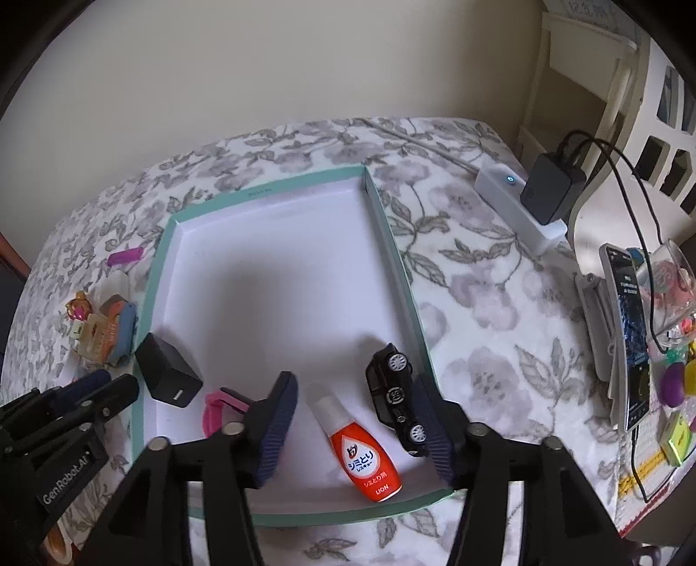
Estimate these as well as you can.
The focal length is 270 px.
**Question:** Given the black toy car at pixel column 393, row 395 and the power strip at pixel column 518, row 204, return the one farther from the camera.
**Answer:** power strip

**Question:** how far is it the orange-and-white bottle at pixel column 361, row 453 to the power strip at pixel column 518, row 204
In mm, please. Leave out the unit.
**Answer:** 261

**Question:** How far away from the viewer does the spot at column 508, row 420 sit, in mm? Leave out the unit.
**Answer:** 159

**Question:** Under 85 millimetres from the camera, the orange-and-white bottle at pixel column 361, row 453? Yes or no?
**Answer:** No

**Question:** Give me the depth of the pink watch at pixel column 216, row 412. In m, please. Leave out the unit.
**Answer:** 0.166

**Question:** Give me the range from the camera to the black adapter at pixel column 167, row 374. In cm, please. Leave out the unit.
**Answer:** 14.8

